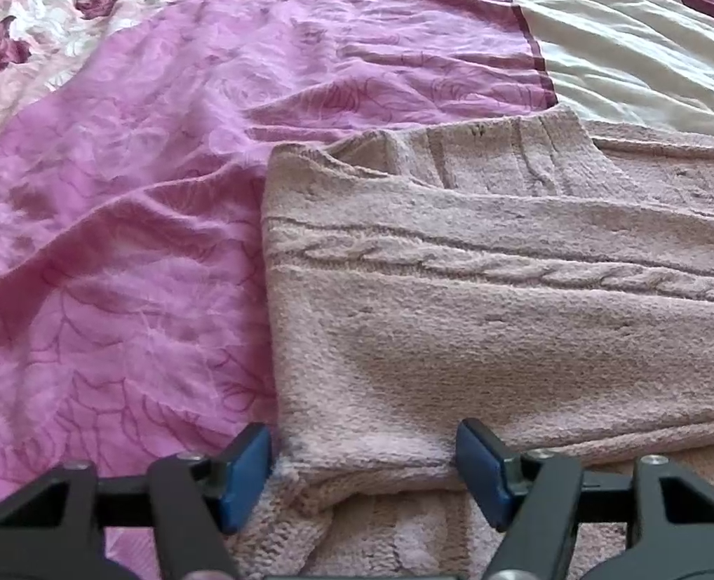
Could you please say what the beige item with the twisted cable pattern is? It is a folded knitted garment that looks like a sweater.
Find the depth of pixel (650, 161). Pixel (650, 161) sits about 27.5cm away.
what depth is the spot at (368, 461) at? It's 14.2cm away.
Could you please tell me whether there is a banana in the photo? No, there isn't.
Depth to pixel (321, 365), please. Estimated at 17.1cm.
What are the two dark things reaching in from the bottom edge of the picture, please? They are the jaws of a gripper.
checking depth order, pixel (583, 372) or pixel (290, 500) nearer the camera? Looks like pixel (290, 500).
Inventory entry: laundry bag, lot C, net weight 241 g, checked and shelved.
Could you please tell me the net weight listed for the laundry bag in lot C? The listed net weight is 241 g.
